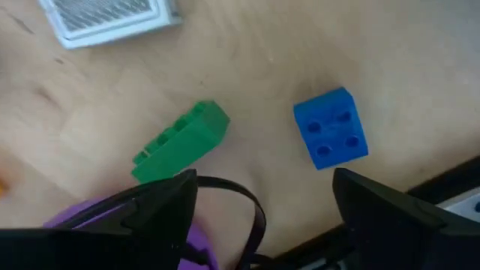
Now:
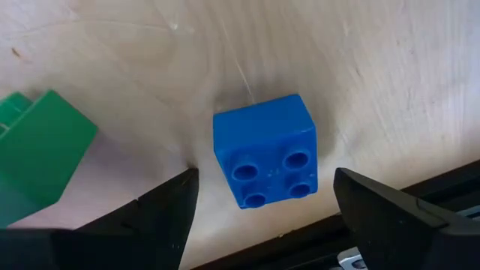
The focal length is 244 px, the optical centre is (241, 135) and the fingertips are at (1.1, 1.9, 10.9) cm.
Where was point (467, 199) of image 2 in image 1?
out of view
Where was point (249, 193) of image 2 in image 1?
[318, 145]
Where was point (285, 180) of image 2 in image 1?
[340, 134]
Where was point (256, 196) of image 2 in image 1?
[323, 147]
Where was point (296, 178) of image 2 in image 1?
[347, 132]
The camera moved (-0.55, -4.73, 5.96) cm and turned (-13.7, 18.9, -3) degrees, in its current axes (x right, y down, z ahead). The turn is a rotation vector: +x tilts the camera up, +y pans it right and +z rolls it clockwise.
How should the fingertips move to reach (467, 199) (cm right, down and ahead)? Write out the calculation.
In image 1: out of view, so can't triangulate
Depth ≈ 12.5 cm
Right of the camera ≈ 11.8 cm
Down from the camera ≈ 3.3 cm
From the fingertips = (right, down, depth) − fingertips = (11.8, 3.3, 12.5) − (1.1, 1.9, 10.9) = (10.7, 1.4, 1.6) cm
If I closed now, would that point be between the fingertips? no
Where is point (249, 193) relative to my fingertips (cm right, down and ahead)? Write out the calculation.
In image 1: (318, 145)
Lens distortion: small
Without the rotation = (318, 145) rotated by (13.7, -18.9, 3) degrees = (236, 88)
Disparity in y = 88 − 193 = -105 px
Pixels from centre = 88 − 135 = -47 px
Depth = (focal length × move down − pixels from centre × move ahead) ÷ disparity = (244 × (-4.73) − (-47) × 5.96) ÷ (-105) = (-1154.12 − (-280.12)) ÷ (-105) = -874 ÷ (-105) = 8.3 cm
Right of the camera = (x − centre x) × depth ÷ focal length = (249 − 241) × 8.3 ÷ 244 = 0.3 cm
Down from the camera = (y − centre y) × depth ÷ focal length = (193 − 135) × 8.3 ÷ 244 = 2.0 cm
From the fingertips = (right, down, depth) − fingertips = (0.3, 2.0, 8.3) − (1.1, 1.9, 10.9) = (-0.8, 0.1, -2.6) cm
If I closed now, would that point be between the fingertips? maybe
